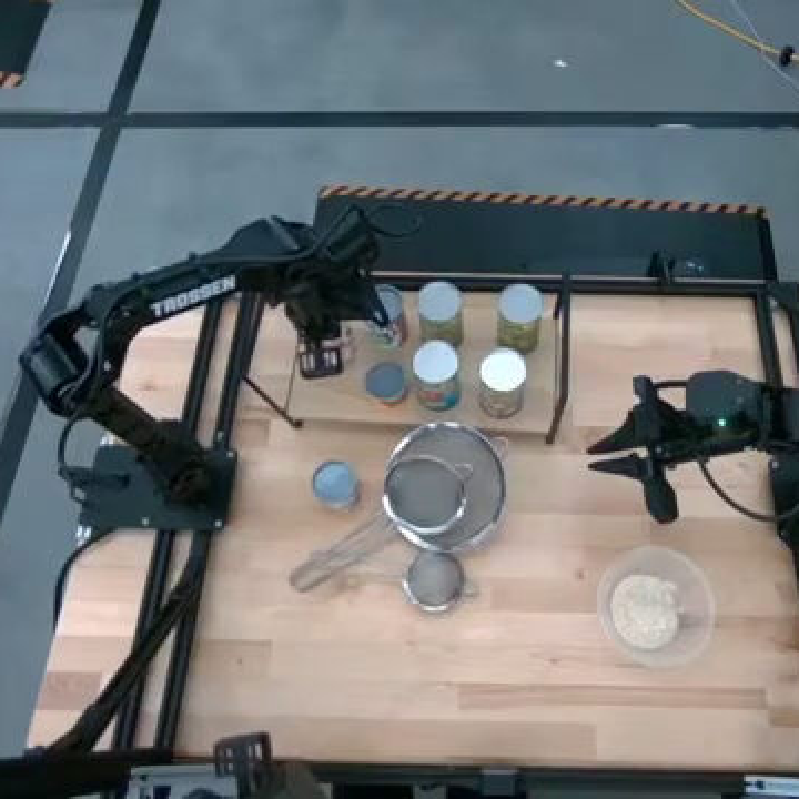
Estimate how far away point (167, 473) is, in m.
0.905
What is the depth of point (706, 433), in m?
0.837
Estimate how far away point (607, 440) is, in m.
0.907
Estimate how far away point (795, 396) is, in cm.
79.9
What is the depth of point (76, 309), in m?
0.690
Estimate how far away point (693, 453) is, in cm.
84.5
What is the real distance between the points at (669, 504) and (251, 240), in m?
0.552
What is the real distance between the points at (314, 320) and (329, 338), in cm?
5.6
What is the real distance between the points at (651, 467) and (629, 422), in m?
0.061
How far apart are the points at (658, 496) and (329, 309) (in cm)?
46.1
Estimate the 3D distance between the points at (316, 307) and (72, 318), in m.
0.265
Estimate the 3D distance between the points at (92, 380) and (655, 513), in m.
0.618
